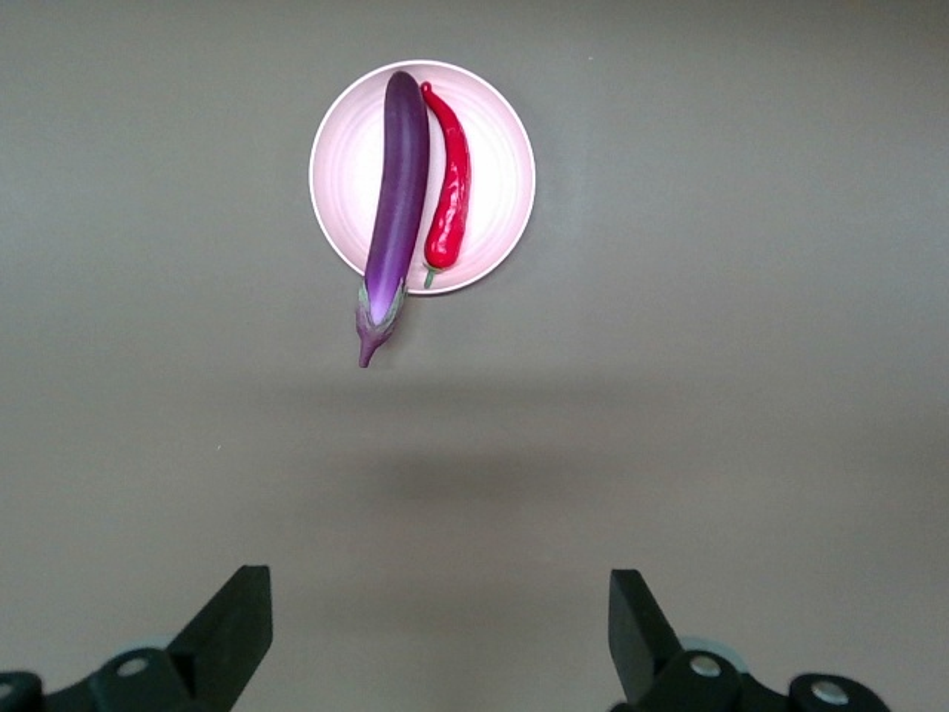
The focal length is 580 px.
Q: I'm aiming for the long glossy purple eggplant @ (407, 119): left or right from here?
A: Left!
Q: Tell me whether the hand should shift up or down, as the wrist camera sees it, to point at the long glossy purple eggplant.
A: It has to go up to point at the long glossy purple eggplant.
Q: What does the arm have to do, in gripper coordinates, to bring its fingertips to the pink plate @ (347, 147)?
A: In the gripper's frame, the offset from the fingertips to the pink plate @ (347, 147) is 10.7 cm to the left, 22.2 cm up and 36.7 cm forward.
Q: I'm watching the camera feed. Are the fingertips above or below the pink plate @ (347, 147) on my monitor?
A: The fingertips appear below the pink plate @ (347, 147) in the photo.
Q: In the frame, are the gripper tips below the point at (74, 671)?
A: No.
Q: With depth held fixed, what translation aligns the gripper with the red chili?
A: Needs 2.3 cm to the left and 13.6 cm up to point at the red chili.
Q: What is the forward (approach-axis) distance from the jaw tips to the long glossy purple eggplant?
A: Looks like 33.2 cm.
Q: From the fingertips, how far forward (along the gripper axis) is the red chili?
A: 36.0 cm in the pointing direction.
